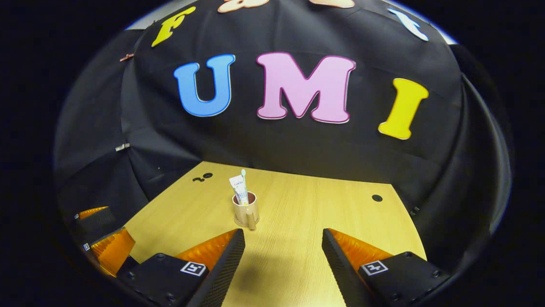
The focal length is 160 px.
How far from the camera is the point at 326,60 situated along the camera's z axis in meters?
0.438

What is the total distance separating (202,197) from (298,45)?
79.0cm

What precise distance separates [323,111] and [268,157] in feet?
1.181

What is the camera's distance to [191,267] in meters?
0.062

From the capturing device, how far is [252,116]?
0.627 m

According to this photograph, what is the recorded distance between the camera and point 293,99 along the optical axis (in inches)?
21.55

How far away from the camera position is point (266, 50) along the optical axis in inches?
18.00

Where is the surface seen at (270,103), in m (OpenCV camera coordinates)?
(-0.011, -0.220, 0.572)

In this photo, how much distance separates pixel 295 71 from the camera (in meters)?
0.486

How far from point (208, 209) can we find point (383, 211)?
0.711m

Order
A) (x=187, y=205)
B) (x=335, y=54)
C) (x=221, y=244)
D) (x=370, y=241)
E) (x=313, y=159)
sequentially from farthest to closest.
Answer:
1. (x=313, y=159)
2. (x=187, y=205)
3. (x=335, y=54)
4. (x=370, y=241)
5. (x=221, y=244)

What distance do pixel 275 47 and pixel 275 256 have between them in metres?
0.778

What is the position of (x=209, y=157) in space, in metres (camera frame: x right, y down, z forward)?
(-0.372, 0.025, 0.859)

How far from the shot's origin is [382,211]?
0.476 m

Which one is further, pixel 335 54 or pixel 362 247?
pixel 335 54

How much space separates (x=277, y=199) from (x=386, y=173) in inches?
21.80

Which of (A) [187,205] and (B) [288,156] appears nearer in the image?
(A) [187,205]

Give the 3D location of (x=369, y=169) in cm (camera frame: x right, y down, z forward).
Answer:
(46.3, 8.1, 63.5)

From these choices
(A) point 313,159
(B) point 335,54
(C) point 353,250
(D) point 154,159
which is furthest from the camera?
(D) point 154,159

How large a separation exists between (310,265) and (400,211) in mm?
469

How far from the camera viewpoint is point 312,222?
18.64 inches

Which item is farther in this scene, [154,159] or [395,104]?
[154,159]

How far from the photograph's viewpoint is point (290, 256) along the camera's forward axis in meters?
0.346
